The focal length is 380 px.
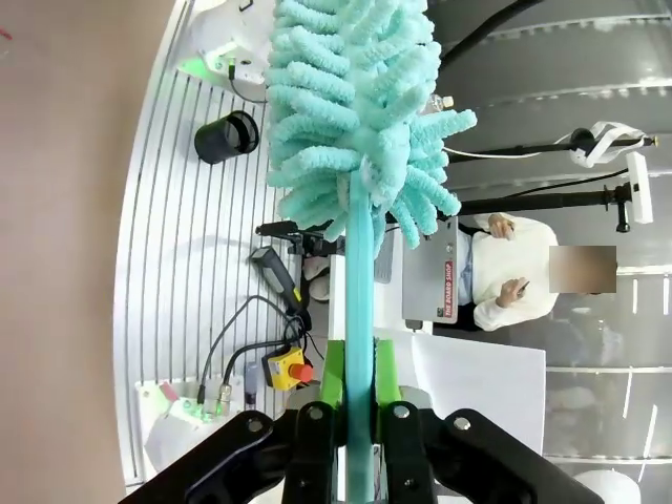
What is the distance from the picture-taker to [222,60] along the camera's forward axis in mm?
680

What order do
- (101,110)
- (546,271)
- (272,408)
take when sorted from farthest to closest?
(546,271), (272,408), (101,110)

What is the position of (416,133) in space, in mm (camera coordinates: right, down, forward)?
(31, -47, 139)

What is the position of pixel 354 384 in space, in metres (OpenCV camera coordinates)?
(0.006, 0.041, 0.119)

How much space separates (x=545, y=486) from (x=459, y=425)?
3.0 centimetres

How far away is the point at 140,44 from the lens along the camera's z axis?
0.434m

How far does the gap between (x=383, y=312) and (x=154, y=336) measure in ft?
1.961

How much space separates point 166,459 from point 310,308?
49.2 cm

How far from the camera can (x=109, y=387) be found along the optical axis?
1.327ft

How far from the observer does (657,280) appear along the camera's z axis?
1.741 m

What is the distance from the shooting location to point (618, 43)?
1.763m

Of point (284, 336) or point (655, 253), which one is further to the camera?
point (655, 253)

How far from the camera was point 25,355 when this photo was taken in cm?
31.8

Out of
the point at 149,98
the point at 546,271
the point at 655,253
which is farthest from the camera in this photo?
the point at 655,253

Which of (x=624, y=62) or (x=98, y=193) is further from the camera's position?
(x=624, y=62)

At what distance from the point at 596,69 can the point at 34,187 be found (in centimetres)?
285.2

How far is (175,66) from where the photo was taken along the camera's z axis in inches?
24.84

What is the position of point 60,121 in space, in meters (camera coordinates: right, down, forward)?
(-0.333, -0.165, 0.355)

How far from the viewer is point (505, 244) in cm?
162.5

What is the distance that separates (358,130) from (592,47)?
9.319 ft

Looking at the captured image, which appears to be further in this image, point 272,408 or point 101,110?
point 272,408

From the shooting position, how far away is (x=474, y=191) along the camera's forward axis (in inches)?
95.02

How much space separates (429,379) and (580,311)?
6.187 feet
